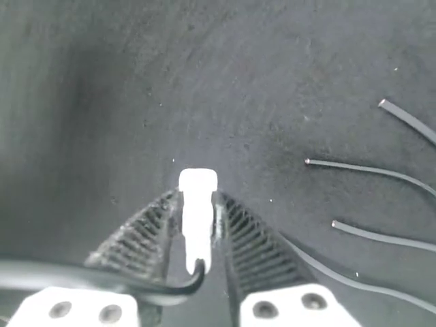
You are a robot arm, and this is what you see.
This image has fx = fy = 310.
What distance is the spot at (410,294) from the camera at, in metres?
Roughly 0.204 metres

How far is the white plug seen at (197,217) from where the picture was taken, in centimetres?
Roughly 12.2 centimetres

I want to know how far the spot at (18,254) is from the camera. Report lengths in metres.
Roughly 0.197 metres

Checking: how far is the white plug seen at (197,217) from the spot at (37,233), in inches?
Roughly 5.0 inches

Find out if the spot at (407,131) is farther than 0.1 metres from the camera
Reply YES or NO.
YES

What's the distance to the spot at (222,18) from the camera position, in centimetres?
Roughly 16.4 centimetres

